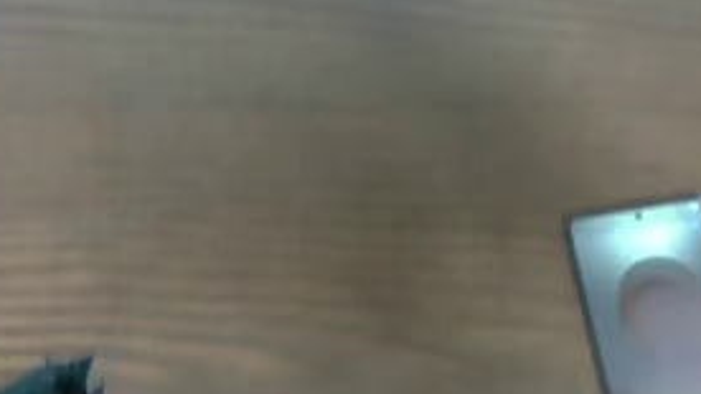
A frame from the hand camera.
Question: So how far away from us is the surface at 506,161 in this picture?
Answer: 440 millimeters.

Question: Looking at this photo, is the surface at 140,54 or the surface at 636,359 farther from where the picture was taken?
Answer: The surface at 140,54.

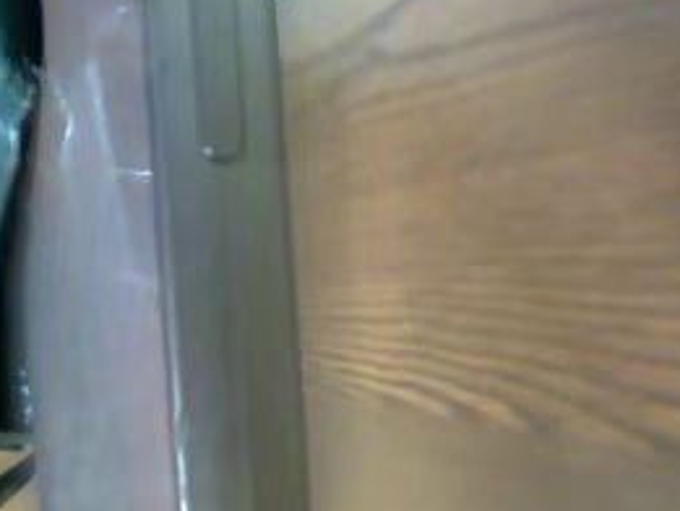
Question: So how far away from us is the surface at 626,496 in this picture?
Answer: 404 millimeters.

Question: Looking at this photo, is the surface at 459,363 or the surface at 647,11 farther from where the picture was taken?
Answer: The surface at 459,363.

